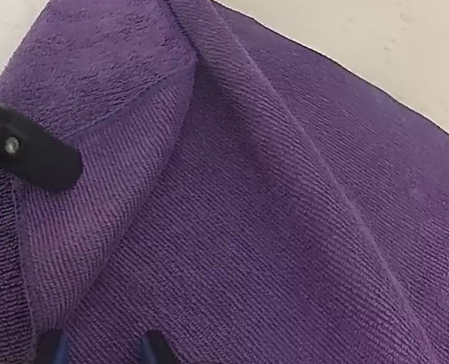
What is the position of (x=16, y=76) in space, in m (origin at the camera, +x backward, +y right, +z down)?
(-0.214, -0.090, -0.048)

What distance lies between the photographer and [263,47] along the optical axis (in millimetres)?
264

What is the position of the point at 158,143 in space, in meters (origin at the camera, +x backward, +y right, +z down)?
(-0.212, -0.027, -0.016)

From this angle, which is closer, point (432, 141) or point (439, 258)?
point (439, 258)

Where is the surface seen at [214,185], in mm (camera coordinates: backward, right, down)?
(-208, -4, 2)

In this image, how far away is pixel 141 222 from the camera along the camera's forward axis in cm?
19.5

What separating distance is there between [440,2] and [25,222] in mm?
304

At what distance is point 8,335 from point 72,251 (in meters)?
0.039

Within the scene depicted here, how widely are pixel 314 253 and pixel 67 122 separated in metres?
0.110

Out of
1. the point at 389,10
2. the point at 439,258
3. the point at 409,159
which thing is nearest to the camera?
the point at 439,258

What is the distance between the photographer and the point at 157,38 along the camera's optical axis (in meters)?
0.254

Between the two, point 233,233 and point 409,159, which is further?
point 409,159

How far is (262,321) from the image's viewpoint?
0.176 meters

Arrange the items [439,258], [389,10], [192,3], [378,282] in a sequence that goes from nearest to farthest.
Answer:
[378,282] → [439,258] → [192,3] → [389,10]

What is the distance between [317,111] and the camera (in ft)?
0.788

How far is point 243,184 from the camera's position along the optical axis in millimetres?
209

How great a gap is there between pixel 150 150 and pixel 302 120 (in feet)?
0.239

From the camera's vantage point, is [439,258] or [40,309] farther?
[439,258]

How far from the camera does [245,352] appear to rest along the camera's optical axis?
0.550 feet

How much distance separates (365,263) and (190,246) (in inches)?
2.56

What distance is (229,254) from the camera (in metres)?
0.190

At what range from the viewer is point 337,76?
10.16 inches

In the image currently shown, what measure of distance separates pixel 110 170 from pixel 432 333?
14.0 cm
